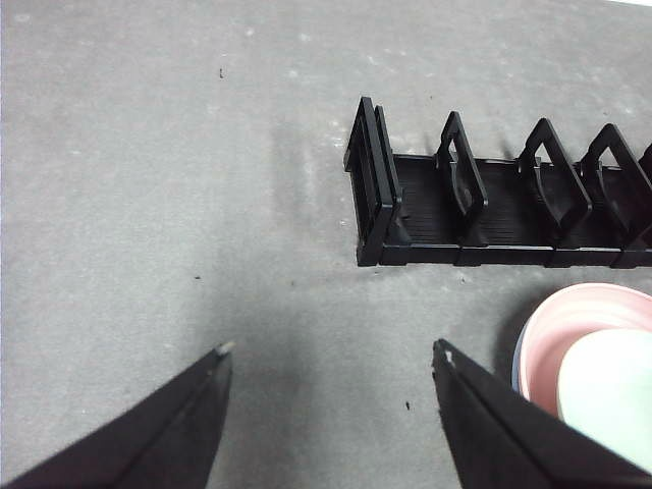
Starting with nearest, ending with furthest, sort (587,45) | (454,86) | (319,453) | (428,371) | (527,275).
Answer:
(319,453)
(428,371)
(527,275)
(454,86)
(587,45)

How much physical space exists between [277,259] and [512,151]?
290 millimetres

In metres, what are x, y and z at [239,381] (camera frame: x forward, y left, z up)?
(0.313, 0.063, -0.092)

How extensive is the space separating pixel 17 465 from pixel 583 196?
418mm

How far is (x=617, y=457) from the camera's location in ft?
0.235

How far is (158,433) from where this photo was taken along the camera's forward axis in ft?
0.266

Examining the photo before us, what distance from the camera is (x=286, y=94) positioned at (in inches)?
19.34

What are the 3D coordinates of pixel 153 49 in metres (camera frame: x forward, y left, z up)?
(0.497, 0.193, 0.209)

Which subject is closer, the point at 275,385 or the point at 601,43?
the point at 275,385

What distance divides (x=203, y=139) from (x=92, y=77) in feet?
0.438

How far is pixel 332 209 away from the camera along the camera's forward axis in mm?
412

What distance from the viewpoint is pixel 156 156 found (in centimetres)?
41.3

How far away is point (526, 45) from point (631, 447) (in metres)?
0.513

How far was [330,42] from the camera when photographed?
557mm

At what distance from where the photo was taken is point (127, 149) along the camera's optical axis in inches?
16.25

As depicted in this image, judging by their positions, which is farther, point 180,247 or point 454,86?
point 454,86

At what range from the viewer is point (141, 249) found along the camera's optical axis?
35.8cm
